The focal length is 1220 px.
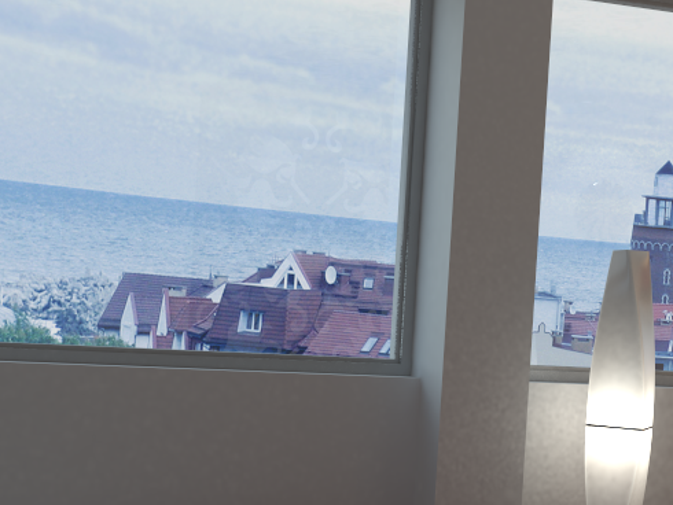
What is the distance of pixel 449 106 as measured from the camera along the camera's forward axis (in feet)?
16.8

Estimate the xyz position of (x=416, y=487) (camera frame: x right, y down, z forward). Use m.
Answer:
(0.34, 1.00, 5.13)

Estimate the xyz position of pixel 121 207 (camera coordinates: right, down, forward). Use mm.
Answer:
(-862, -179, 4862)

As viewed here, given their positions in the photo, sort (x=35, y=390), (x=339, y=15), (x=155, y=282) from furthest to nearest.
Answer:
1. (x=339, y=15)
2. (x=155, y=282)
3. (x=35, y=390)

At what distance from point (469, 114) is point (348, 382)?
3.93 ft

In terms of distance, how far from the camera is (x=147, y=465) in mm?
4739

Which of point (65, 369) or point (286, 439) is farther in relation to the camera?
point (286, 439)

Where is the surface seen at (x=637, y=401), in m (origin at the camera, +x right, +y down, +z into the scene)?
(1.21, 0.60, 4.99)

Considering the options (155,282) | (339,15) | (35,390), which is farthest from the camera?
(339,15)

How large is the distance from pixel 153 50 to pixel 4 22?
592mm

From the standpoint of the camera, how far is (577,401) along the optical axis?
17.9ft

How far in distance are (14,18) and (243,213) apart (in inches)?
46.8

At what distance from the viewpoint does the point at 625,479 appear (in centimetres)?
499

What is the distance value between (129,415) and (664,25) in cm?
304

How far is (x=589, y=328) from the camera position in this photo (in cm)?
563

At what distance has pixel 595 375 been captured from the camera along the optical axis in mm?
5077

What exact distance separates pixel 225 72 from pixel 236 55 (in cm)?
8

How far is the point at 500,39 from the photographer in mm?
5123

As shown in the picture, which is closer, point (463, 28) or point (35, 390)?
point (35, 390)

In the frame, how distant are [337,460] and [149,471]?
0.80 meters

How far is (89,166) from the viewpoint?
4.82 metres

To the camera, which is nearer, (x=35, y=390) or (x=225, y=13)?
(x=35, y=390)

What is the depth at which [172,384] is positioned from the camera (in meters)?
4.79
